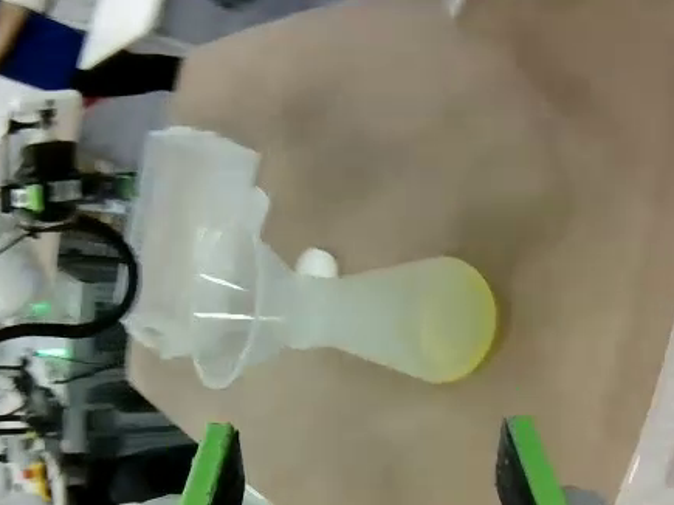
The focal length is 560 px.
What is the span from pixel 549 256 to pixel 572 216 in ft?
0.117

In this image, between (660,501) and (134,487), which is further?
(134,487)

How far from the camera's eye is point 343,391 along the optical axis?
54.7cm

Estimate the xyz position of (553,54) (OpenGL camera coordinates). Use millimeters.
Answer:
(176, 166, -421)

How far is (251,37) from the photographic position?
77.2 cm

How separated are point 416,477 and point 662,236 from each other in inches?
11.49

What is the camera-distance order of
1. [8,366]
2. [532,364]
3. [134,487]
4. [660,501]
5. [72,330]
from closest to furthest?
[660,501] → [532,364] → [72,330] → [8,366] → [134,487]

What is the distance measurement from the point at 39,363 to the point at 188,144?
4.202 feet

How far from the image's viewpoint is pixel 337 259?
57.8 cm

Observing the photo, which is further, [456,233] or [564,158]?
[456,233]

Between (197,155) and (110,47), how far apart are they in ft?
2.433

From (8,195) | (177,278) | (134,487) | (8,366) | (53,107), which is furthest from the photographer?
(134,487)

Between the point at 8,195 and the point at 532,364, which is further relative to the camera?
the point at 8,195

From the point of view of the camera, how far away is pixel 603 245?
37.4 cm

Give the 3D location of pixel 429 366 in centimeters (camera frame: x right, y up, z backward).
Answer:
(7.0, -8.5, -41.2)

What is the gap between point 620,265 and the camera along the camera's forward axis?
1.189 ft

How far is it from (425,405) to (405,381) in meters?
0.030

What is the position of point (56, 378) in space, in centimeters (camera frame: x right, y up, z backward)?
(-94.2, -40.6, -168.5)

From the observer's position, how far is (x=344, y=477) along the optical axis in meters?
0.531

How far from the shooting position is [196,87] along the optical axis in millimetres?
883

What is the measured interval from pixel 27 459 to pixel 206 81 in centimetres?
190.4

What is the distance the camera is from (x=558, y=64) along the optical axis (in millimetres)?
417

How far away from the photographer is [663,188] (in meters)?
0.344
